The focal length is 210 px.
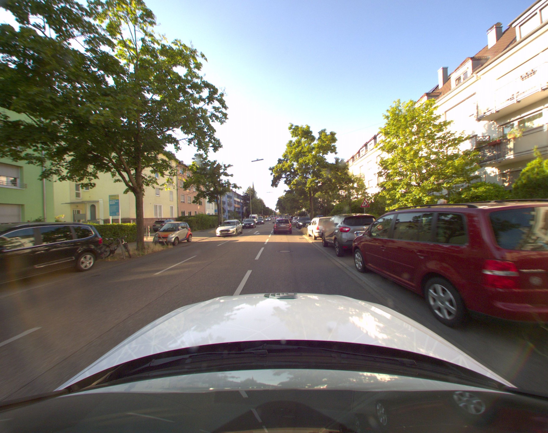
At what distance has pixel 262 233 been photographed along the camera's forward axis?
20333mm

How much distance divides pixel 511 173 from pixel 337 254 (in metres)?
13.8

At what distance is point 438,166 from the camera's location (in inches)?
468

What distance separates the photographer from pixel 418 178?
41.5ft

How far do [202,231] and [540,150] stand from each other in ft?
99.0

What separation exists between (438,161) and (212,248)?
45.5ft

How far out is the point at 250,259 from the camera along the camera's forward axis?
7.47 m

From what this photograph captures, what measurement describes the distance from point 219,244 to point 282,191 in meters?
10.9

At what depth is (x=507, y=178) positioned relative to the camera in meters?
12.8

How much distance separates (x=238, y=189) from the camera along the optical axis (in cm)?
2708

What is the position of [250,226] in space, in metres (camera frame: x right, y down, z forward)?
(-4.26, 1.72, 31.52)

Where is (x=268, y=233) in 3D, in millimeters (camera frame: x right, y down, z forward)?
(-916, 1764, 19555)

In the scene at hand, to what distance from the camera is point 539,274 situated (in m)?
1.86

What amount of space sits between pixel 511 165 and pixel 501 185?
5.02 ft

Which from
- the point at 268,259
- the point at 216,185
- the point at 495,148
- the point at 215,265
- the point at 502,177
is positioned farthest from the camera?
the point at 216,185

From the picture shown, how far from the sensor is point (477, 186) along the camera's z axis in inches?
496

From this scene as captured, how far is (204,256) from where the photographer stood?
8.77 m

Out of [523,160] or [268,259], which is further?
[523,160]

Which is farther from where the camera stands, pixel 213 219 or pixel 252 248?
pixel 213 219

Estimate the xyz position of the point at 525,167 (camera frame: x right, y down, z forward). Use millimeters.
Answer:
(11350, -2138, 9384)

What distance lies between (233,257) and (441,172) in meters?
12.5

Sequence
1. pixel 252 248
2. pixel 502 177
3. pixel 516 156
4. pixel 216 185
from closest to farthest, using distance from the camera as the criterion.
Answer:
1. pixel 252 248
2. pixel 516 156
3. pixel 502 177
4. pixel 216 185

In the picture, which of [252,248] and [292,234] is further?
[292,234]
